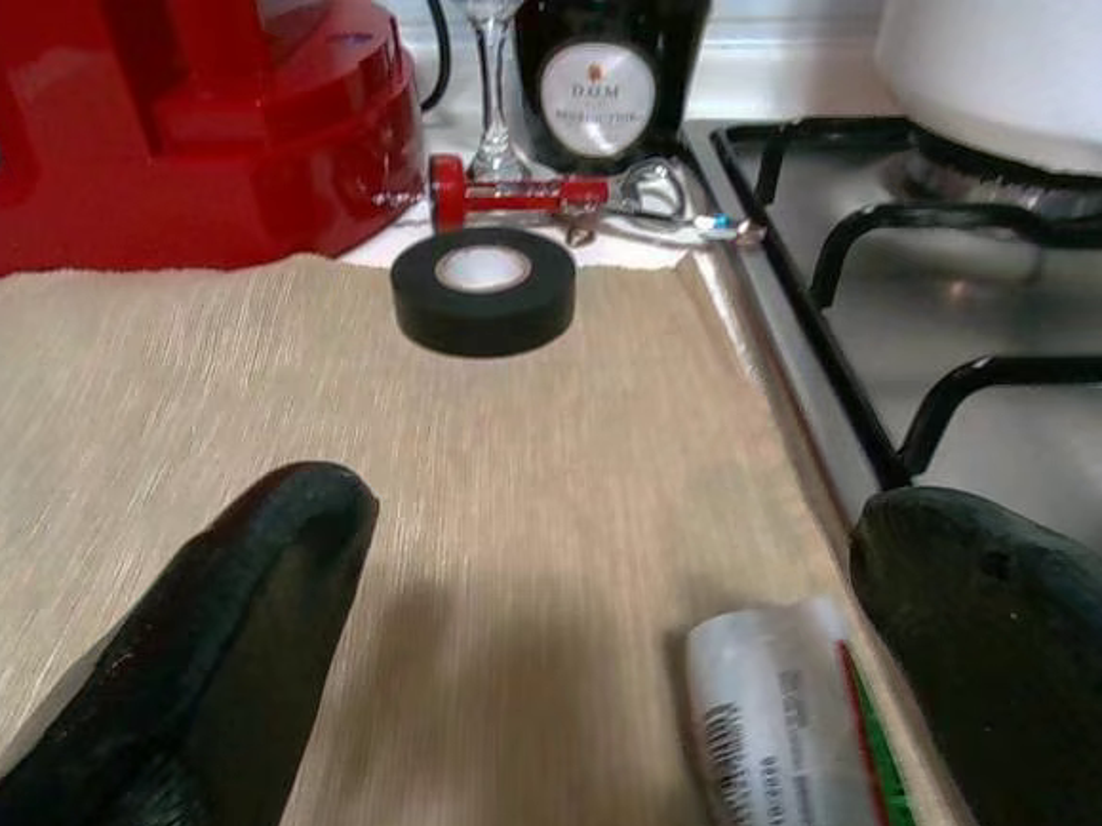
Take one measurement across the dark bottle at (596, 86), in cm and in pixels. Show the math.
Actual size ≈ 8.1 cm
Edges: (522, 86), (688, 86)
Size in the image = 688 - 522 = 166 px
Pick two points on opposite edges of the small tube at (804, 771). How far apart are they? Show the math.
Actual size ≈ 3.4 cm
Edges: (708, 803), (889, 744)
Size in the image = √((889 - 708)² + (803 - 744)²) = 190 px
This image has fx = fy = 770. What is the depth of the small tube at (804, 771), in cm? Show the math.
Depth = focal length × actual size / size in the image = 770 × 3.4 / 190 = 13.8 cm
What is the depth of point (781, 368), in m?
0.252
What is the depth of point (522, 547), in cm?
20.2
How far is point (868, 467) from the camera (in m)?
0.213
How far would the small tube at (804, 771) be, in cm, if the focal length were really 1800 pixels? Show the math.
Depth = focal length × actual size / size in the image = 1800 × 3.4 / 190 = 32.2 cm
